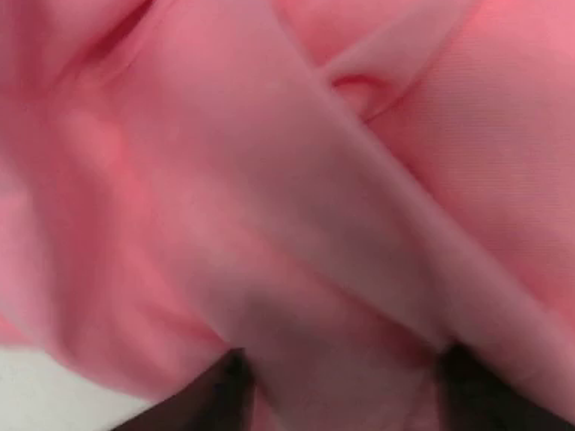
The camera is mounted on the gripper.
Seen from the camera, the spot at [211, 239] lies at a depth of 0.147 meters.
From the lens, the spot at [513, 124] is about 0.136 meters away.
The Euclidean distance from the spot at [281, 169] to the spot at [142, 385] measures 0.070 meters.
